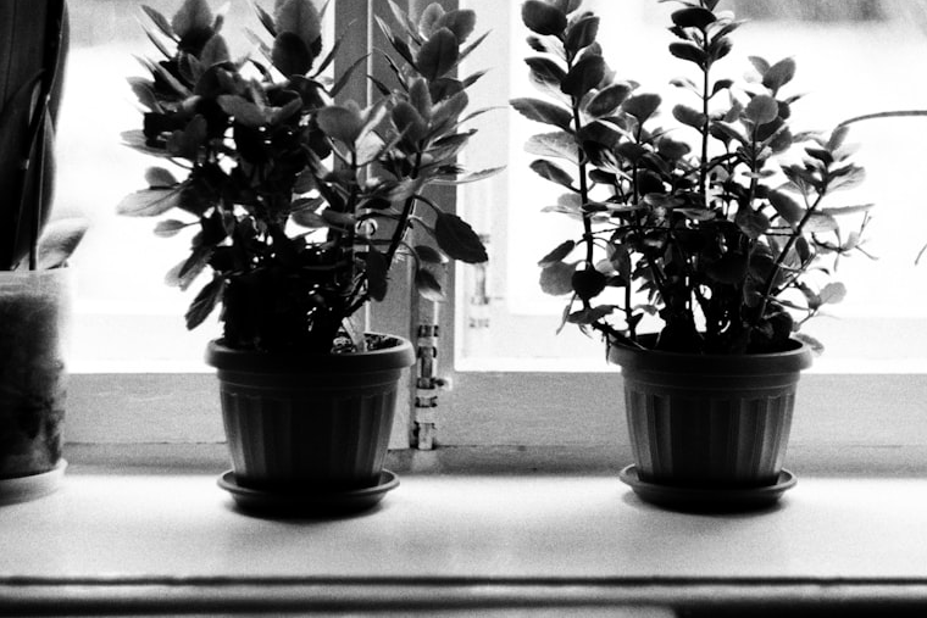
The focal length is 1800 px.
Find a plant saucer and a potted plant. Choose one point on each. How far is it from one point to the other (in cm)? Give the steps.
Plant saucer: at (306, 497), depth ≈ 116.4 cm
Potted plant: at (690, 241), depth ≈ 118.6 cm
Difference across the image ≈ 29.9 cm
Depth difference = 118.6 - 116.4 = 2.2 cm
Distance = √(difference across the image² + depth difference²) = √(29.9² + 2.2²) = 30.0 cm
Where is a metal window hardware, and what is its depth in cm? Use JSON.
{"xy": [426, 388], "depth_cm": 130.8}
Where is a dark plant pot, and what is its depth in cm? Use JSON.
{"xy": [307, 421], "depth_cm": 116.2}
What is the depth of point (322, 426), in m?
1.164
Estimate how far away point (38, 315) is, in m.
1.199
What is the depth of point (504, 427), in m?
1.328
